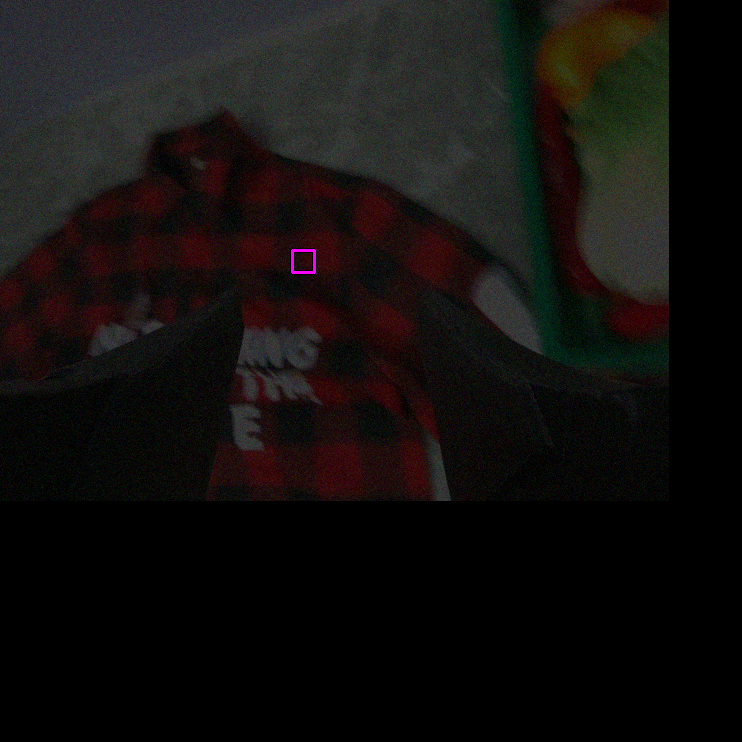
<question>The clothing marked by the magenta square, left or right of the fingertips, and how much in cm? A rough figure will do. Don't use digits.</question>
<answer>Left three centimetres.</answer>
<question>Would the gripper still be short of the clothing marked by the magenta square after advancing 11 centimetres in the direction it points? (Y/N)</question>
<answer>Y.</answer>
